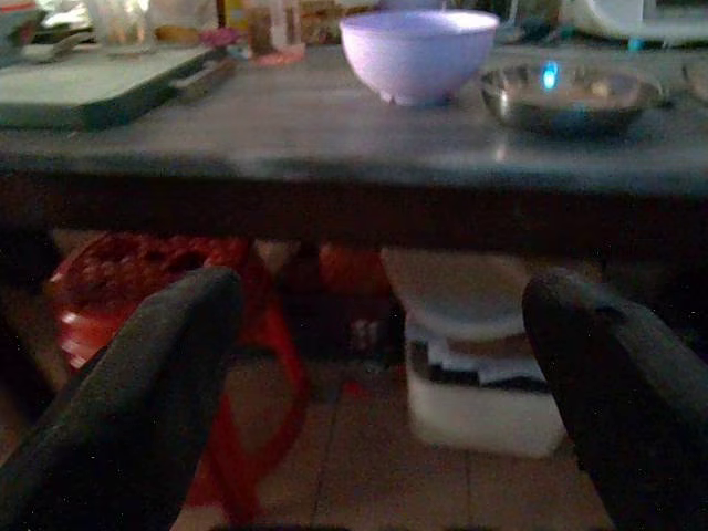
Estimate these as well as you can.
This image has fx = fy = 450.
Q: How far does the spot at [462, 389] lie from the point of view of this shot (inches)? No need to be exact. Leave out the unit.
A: 32
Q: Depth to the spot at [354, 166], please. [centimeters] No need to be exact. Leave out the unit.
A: 32
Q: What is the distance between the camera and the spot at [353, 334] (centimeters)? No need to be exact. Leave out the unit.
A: 103
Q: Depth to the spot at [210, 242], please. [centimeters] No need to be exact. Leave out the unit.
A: 63
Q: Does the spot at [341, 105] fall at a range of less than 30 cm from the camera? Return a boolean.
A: False
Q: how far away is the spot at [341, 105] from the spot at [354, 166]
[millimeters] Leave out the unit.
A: 129
